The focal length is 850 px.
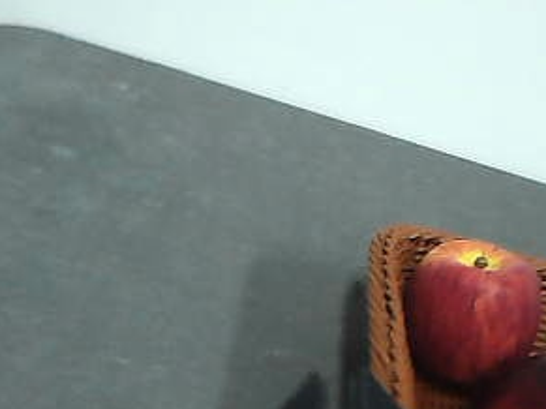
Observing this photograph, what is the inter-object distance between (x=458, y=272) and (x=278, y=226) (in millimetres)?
176

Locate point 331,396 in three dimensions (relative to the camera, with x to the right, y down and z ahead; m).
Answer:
(0.029, 0.097, 0.428)

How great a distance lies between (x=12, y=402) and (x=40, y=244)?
0.404ft

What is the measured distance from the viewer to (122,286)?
463mm

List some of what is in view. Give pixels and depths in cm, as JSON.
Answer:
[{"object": "red apple", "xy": [475, 310], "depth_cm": 40.7}]

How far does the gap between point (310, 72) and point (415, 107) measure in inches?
3.93

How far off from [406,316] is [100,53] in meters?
0.43

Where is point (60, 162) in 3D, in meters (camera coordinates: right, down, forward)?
(-0.137, -0.027, 0.565)

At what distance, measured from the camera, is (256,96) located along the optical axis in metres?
0.77

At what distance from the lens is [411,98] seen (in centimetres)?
75.2

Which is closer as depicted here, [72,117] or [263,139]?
[72,117]

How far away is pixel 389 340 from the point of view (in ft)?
1.24

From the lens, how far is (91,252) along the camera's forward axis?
0.48 meters

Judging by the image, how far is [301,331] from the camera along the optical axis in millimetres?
471

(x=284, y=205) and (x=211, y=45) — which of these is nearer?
(x=284, y=205)

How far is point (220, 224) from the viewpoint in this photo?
550 mm

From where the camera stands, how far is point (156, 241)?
1.678 feet

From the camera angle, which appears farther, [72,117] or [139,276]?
[72,117]
